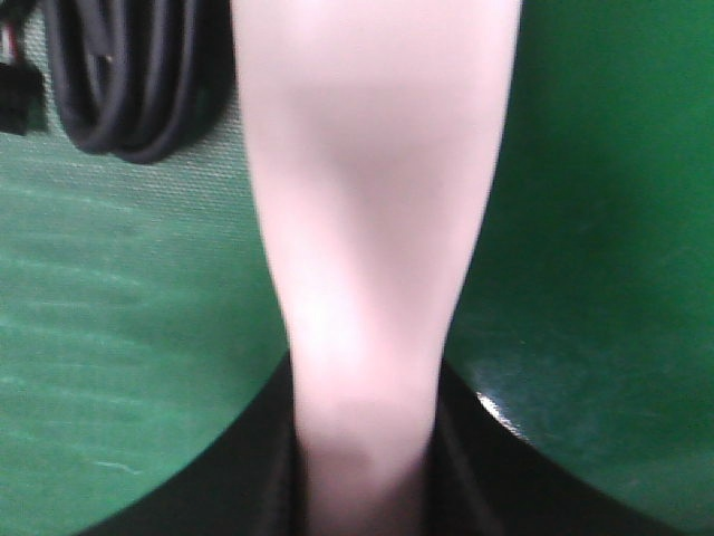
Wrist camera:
> Tell me the distance from the viewpoint to the surface at (597, 276). (Unit: cm) A rough figure will do. Don't use digits.
seventeen centimetres
> what is distance between the surface at (597, 276) and the surface at (200, 219)
(Unit: cm) A rough figure will do. Don't use digits.
twelve centimetres
> 32 centimetres: is the surface at (653, 154) farther than that from the camera? Answer yes or no.
no
> Could you tell me how far apart the surface at (384, 29) and the surface at (653, 154) really are? (Unit: cm) A rough figure will do. Don't use digits.
eleven centimetres
> Camera-to-surface at (330, 268) range? (Unit: cm) A rough figure will do. Don't use digits.
eight centimetres
> what is distance of the surface at (118, 133) to the camera
(Unit: cm) A rough figure will do. Don't use digits.
twelve centimetres
